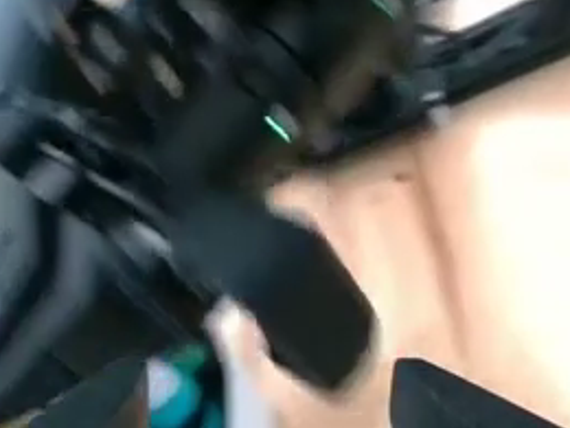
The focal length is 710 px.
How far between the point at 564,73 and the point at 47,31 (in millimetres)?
436

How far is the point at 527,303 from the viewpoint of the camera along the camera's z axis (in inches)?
15.40

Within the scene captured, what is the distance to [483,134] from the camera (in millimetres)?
523

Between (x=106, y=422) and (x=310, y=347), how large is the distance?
10.8 cm

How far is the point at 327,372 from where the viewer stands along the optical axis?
190mm

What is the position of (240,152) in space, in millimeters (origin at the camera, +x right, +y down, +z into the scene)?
(-15, -19, 227)

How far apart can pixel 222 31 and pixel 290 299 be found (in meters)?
0.10

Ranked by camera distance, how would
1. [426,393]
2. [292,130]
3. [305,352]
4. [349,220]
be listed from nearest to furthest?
1. [426,393]
2. [305,352]
3. [292,130]
4. [349,220]

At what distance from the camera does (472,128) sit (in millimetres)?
535

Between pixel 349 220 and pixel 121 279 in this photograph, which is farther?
pixel 349 220

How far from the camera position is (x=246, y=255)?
0.17 m

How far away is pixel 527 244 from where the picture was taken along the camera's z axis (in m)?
0.42

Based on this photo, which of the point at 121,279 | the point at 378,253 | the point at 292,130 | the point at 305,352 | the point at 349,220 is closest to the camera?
the point at 305,352

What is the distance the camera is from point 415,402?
97 mm

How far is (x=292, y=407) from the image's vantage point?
0.41 meters

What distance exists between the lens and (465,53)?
569 mm

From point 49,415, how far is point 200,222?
10.7cm

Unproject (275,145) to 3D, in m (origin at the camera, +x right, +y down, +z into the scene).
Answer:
(-0.004, -0.022, 0.236)

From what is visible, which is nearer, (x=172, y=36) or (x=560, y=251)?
(x=172, y=36)

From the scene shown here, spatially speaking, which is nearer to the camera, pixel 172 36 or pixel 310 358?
pixel 310 358

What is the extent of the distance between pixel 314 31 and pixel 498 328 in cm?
21.6

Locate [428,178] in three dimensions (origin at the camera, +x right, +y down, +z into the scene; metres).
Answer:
(0.099, -0.024, 0.515)

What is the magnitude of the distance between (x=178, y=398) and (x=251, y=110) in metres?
0.17
